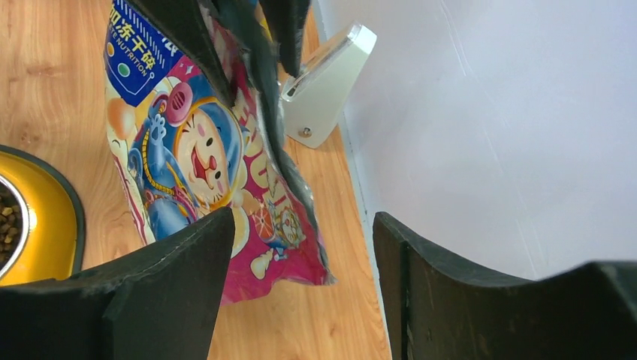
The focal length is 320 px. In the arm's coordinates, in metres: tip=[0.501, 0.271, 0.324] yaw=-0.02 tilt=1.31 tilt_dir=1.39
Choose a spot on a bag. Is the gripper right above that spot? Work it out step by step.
Bag: pixel (195, 127)
Spot straight below the gripper: (250, 243)
Gap right in the image ≈ -0.042 m
Gap up in the image ≈ 0.086 m
Image right, in the arm's axes = (cos(yaw), sin(yaw)) = (cos(-0.02), sin(-0.02)) = (1.000, -0.020)
Image up, in the arm's axes = (-sin(yaw), cos(yaw)) = (0.020, 1.000)
Move = gap right * image right + gap up * image up = -0.042 * (1.000, -0.020) + 0.086 * (0.020, 1.000) = (-0.040, 0.087) m
New position = tip + move = (0.501, 0.271) + (-0.040, 0.087) = (0.461, 0.358) m
Length of the move = sqrt((-0.040)^2 + 0.087^2) = 0.096 m
Lined up (within 0.02 m)? 0.096 >= 0.02, so no
